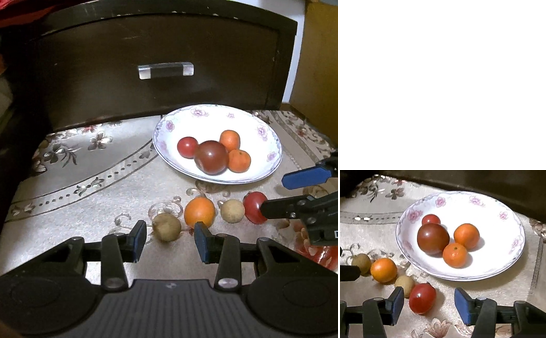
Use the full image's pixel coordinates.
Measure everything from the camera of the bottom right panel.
Prompt: Camera-to-glossy oval red tomato located at x=422, y=297 range?
A: 0.27 m B: 0.19 m C: 0.38 m D: 0.13 m
Response: B

Prompt: Find the difference in distance from the camera, pixel x=352, y=193 versus pixel x=354, y=289.
A: 0.08 m B: 0.16 m C: 0.30 m
Response: B

Prompt: Looking at this photo, is pixel x=340, y=267 or pixel x=545, y=287 farther from where the picture was taken?
A: pixel x=340, y=267 B: pixel x=545, y=287
Response: B

Prompt: I'd like to know the distance between pixel x=472, y=259 and the glossy oval red tomato located at x=422, y=297.
A: 0.05 m B: 0.09 m C: 0.03 m
Response: B

Prompt: What depth does the camera see pixel x=496, y=290 at?
A: 0.37 m B: 0.13 m C: 0.62 m D: 0.22 m
Response: D

Prompt: Distance of pixel x=472, y=259 from the lens?
A: 0.43 m B: 0.13 m C: 0.24 m
Response: C

Prompt: Say the depth of pixel x=508, y=224.
A: 0.37 m B: 0.26 m C: 0.53 m D: 0.76 m
Response: B

